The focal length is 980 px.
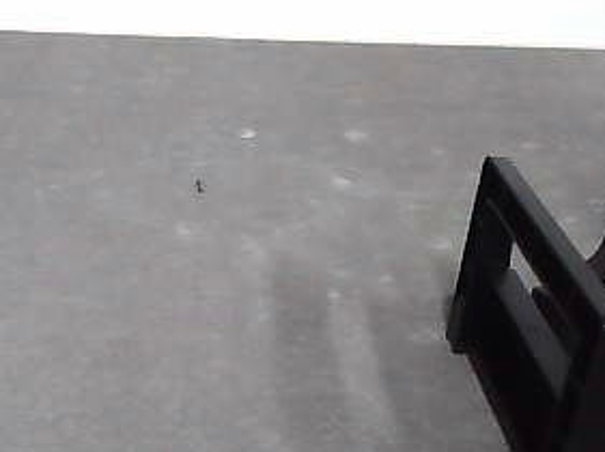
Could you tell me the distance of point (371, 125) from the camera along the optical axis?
2.038 feet

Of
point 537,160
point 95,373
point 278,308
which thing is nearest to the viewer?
point 95,373

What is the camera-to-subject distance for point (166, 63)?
70.5 centimetres

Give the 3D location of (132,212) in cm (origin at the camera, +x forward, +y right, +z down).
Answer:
(48.5, -8.4, -0.7)

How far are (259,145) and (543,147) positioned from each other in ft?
0.553

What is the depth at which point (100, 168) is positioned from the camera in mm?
531

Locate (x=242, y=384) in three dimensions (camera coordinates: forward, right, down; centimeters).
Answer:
(36.4, -2.2, 5.9)

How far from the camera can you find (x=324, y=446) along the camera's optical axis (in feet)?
1.103

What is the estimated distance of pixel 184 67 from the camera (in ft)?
2.287

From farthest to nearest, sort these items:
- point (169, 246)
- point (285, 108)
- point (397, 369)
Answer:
point (285, 108) → point (169, 246) → point (397, 369)

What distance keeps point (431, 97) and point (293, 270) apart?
0.265m

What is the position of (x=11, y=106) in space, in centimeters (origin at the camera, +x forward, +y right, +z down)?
(60.3, -18.0, -7.5)

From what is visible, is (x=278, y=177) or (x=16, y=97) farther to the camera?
(x=16, y=97)

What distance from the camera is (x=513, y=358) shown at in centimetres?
34.9

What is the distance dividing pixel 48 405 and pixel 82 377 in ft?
0.068

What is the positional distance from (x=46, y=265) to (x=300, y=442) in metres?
0.158

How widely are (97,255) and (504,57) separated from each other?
427 millimetres

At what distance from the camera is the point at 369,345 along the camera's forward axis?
397 mm

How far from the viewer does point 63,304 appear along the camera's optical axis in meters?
0.400

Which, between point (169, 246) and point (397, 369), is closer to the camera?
point (397, 369)

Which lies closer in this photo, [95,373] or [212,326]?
[95,373]

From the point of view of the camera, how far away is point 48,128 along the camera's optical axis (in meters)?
0.577

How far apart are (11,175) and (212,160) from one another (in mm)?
111
